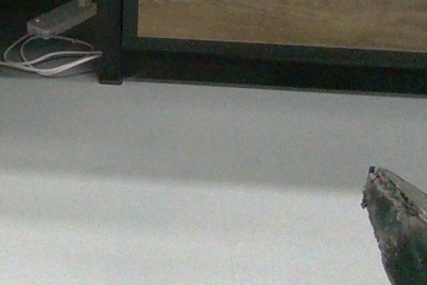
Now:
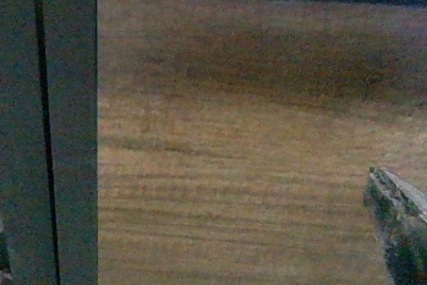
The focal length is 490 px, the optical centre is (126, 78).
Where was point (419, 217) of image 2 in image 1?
on the gripper
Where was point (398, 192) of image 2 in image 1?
on the gripper
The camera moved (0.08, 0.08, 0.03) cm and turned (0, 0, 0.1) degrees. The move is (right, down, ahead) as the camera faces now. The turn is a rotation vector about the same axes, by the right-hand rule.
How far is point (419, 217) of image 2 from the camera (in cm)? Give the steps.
In image 1: it moves with the camera, so can't triangulate
Estimated depth ≈ 8.3 cm
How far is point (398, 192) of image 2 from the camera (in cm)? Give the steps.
In image 1: it moves with the camera, so can't triangulate
Estimated depth ≈ 8.9 cm
